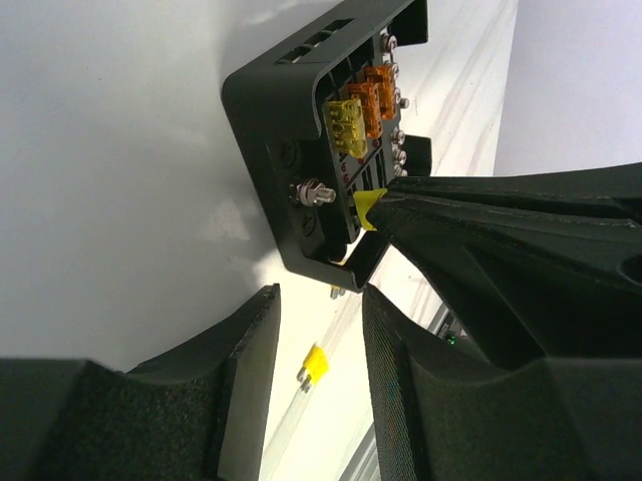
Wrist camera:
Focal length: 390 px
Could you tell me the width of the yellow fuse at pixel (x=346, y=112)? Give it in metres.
0.010 metres.
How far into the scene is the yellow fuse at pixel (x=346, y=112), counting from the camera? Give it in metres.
0.121 metres.
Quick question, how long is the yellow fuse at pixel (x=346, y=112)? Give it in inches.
0.7 inches.
